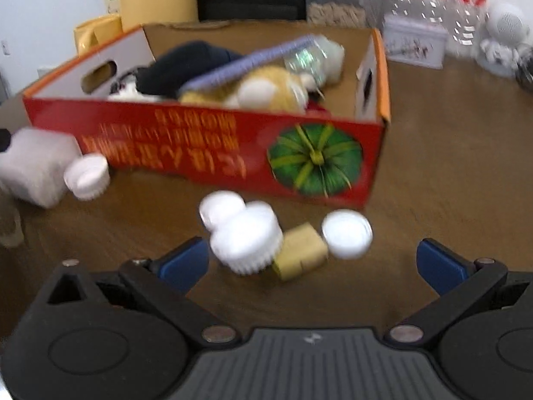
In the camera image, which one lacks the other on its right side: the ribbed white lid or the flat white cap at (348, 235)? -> The flat white cap
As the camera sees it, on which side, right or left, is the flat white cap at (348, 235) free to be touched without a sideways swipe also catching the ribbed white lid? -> Right
